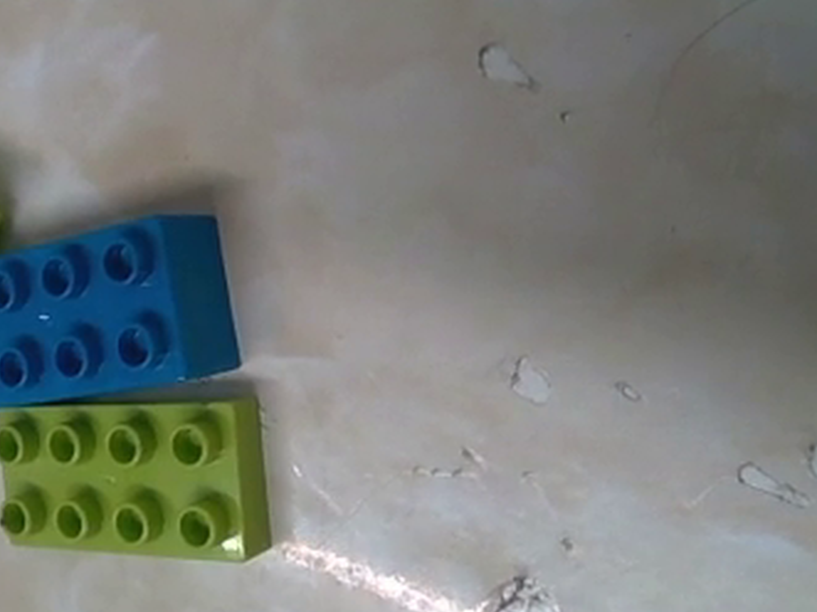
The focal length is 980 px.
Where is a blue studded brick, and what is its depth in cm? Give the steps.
Position in the image: (87, 312)
Opposite edges: (68, 239), (98, 396)
Apparent size = √((98 - 68)² + (396 - 239)²) = 160 px
Physical size ≈ 3.1 cm
Depth = focal length · physical size / apparent size = 980 · 3.1 / 160 = 19.0 cm
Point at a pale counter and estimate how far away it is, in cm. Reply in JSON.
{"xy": [601, 11], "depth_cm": 15.7}
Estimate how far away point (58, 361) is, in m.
0.191
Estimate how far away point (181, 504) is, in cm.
19.4
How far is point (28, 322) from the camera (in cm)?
19.9
